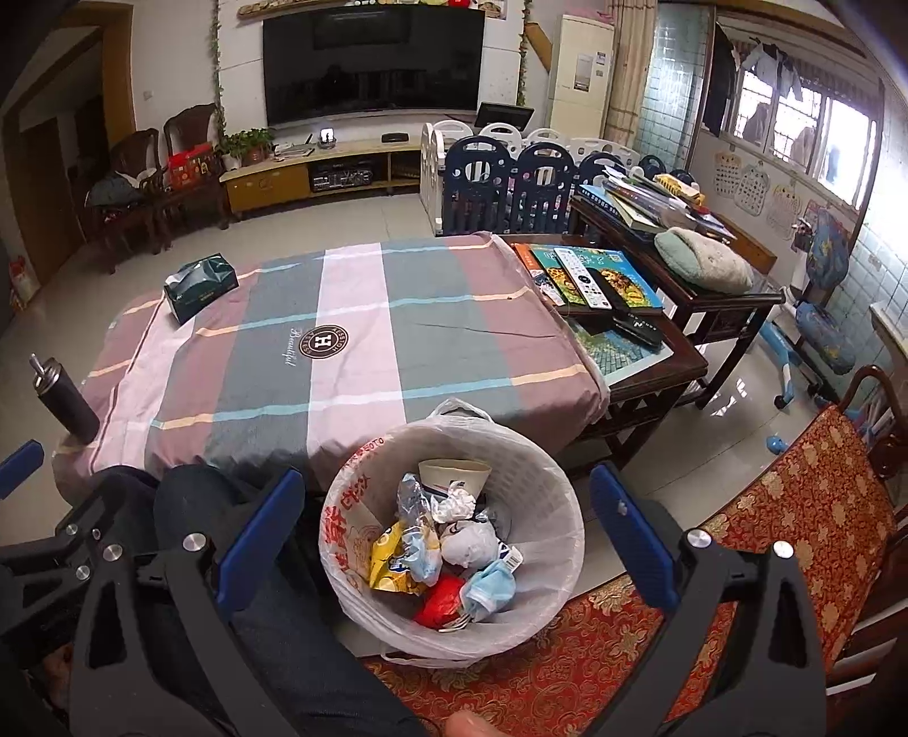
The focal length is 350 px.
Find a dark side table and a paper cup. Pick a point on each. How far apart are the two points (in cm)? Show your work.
Dark side table: at (642, 375), depth: about 53.2 cm
Paper cup: at (454, 474), depth: about 44.6 cm
Gap in the image plane: about 34.5 cm
Depth gap = 53.2 - 44.6 = 8.6 cm
Total distance = sqrt(gap in the image plane^2 + depth gap^2) = sqrt(34.5^2 + 8.6^2) = 35.6 cm
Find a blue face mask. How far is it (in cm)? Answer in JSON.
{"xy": [491, 587], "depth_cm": 33.7}
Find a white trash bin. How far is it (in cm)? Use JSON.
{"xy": [545, 474], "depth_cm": 39.0}
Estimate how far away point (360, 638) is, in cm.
57.0
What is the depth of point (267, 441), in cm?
40.5
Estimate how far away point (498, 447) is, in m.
0.426
